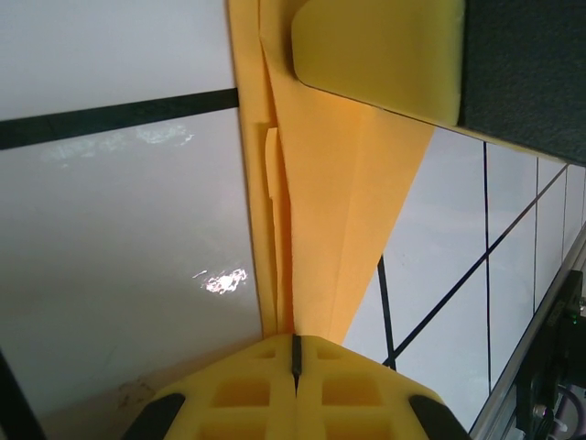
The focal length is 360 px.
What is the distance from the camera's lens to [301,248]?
9.4 cm

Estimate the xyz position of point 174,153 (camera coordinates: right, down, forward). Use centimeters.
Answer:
(-2.3, -1.3, 7.0)

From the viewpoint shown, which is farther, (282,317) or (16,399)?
(282,317)

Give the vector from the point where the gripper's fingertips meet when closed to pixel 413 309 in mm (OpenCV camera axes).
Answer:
(48, 1, 52)

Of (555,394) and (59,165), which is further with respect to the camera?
(555,394)

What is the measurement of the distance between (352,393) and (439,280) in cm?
10.3

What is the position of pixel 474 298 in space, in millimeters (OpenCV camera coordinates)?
(98, 41, 193)

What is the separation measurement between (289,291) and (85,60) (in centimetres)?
6.6

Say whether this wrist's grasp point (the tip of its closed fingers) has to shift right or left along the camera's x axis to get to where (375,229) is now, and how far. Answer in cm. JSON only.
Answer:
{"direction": "right", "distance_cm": 2.6}

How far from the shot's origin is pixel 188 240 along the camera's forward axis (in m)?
0.074

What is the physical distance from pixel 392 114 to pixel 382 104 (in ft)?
0.176

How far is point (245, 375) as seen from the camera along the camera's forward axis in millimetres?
71

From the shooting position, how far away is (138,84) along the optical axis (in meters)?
0.064

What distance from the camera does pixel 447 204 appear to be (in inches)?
6.20

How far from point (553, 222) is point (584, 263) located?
0.196 m

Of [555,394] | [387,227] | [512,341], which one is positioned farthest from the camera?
[555,394]

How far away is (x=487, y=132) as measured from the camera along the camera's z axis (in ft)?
0.202

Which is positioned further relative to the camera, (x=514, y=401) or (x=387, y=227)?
(x=514, y=401)

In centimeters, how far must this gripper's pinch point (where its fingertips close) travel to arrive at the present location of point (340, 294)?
2.4

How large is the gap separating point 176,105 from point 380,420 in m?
0.067

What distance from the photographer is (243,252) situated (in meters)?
0.084

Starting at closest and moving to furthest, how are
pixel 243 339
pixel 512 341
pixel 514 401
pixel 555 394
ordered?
pixel 243 339 → pixel 512 341 → pixel 514 401 → pixel 555 394

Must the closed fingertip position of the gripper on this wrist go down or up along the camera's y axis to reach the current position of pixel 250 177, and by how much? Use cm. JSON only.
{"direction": "up", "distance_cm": 4.4}

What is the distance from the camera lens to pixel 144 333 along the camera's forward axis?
70 mm

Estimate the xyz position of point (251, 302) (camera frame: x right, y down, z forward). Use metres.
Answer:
(-0.010, 0.019, 0.087)

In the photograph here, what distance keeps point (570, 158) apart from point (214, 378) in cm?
7.6

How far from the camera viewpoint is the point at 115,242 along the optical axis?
6.4 centimetres
